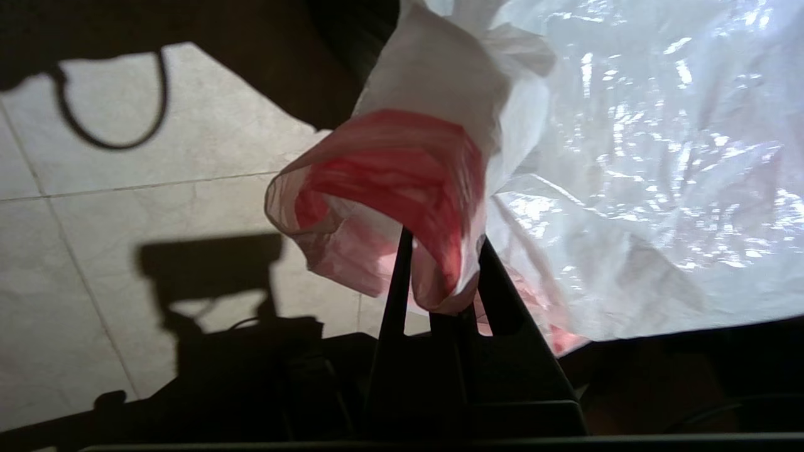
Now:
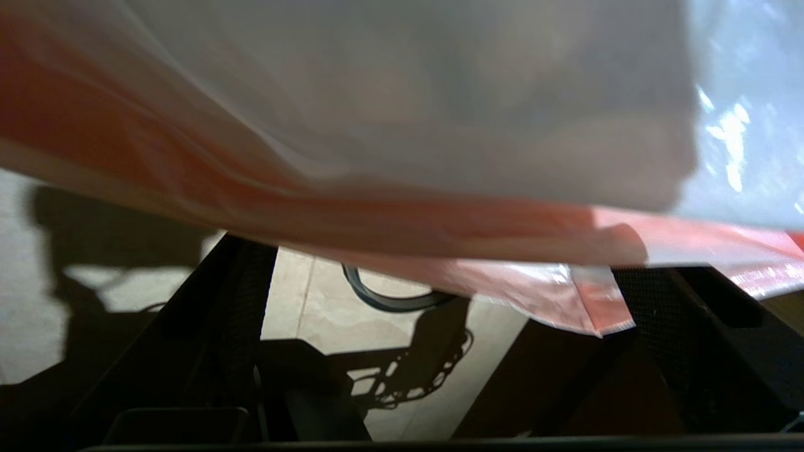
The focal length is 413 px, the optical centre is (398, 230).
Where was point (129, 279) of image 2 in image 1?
[216, 306]
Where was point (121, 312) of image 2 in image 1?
[214, 332]
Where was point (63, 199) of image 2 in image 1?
[161, 253]
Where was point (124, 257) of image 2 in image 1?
[209, 290]
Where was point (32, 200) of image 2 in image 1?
[139, 258]
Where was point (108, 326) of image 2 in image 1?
[206, 345]
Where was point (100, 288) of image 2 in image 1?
[196, 316]
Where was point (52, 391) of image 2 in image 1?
[173, 401]
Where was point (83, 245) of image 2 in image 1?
[179, 285]
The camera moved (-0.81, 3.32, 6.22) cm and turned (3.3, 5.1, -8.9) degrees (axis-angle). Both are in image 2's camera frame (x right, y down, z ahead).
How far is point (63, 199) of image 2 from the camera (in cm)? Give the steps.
Same point in image 1: (161, 253)
Lens distortion: small
Corrected for the turn = (161, 253) rotated by (-3.3, -5.1, 8.9) degrees = (106, 237)
Shift in x = 106 − 63 = 43 px
Pixels from centre = 106 − 398 = -292 px
Depth = (focal length × move right − pixels from centre × move ahead) ÷ shift = (413 × (-0.81) − (-292) × 6.22) ÷ 43 = (-334.53 − (-1816.24)) ÷ 43 = 1481.71 ÷ 43 = 34.5 cm
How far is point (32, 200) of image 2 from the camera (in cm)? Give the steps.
Same point in image 1: (139, 258)
Lens distortion: small
Corrected for the turn = (139, 258) rotated by (-3.3, -5.1, 8.9) degrees = (81, 238)
Shift in x = 81 − 32 = 49 px
Pixels from centre = 81 − 398 = -317 px
Depth = (focal length × move right − pixels from centre × move ahead) ÷ shift = (413 × (-0.81) − (-317) × 6.22) ÷ 49 = (-334.53 − (-1971.74)) ÷ 49 = 1637.21 ÷ 49 = 33.4 cm
